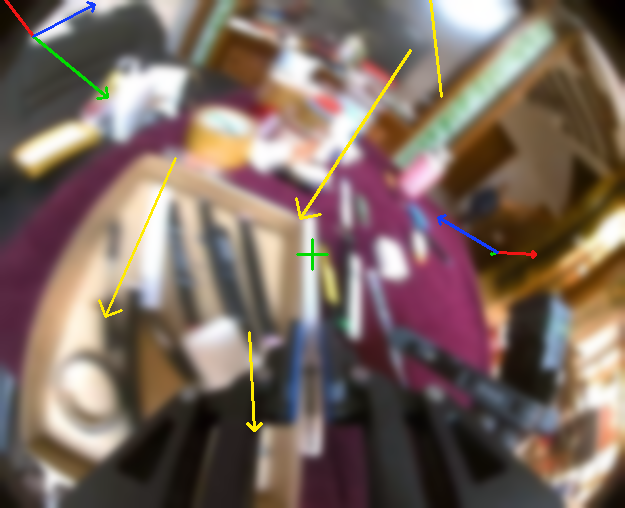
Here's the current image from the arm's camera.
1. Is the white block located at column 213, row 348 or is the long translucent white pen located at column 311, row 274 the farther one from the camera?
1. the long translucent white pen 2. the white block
2. the white block
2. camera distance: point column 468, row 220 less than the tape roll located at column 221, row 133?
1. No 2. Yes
1. No
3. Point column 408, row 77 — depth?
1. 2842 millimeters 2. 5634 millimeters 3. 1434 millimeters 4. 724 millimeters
1. 2842 millimeters
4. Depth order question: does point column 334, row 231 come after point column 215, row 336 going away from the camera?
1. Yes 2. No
1. Yes
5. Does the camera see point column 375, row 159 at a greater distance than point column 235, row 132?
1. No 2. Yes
2. Yes
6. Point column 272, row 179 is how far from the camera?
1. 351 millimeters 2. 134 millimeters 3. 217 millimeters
1. 351 millimeters
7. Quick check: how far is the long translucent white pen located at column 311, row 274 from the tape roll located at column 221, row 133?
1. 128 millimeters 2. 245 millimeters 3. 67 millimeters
2. 245 millimeters
